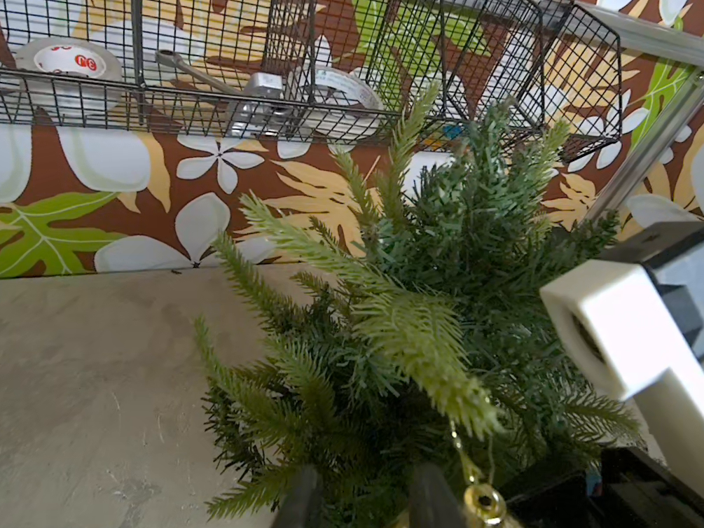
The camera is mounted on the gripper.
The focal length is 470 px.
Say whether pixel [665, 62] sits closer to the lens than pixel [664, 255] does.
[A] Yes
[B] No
B
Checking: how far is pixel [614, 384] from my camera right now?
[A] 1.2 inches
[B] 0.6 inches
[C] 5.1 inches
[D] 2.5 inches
C
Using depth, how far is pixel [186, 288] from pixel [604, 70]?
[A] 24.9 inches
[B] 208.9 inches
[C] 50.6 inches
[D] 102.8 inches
A
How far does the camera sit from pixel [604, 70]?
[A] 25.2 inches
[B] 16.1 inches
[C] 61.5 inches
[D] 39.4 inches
A
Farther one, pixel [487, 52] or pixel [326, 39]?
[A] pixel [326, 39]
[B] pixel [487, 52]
B
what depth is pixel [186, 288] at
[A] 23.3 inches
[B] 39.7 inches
A
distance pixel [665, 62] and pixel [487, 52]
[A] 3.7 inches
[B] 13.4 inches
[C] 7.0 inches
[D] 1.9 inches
B
